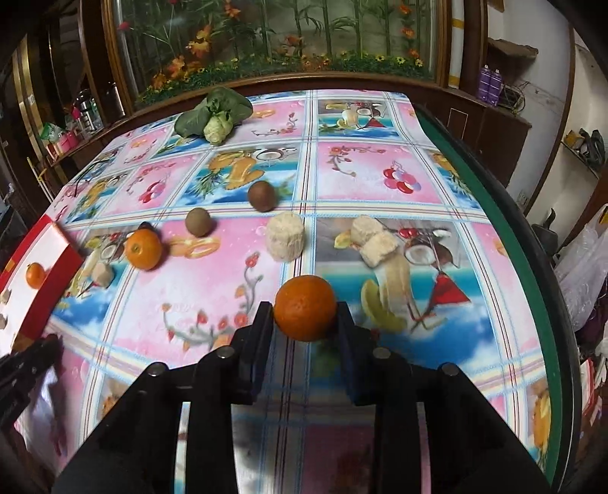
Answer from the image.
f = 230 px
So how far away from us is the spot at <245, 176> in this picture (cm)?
Roughly 23.7 cm.
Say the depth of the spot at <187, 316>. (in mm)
The camera is 136 mm from the spot at <187, 316>.
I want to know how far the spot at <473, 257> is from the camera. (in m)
Roughly 0.149 m.
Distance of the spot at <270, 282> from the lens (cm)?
15.0 cm.
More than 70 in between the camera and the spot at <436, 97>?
No.
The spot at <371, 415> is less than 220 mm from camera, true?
Yes.
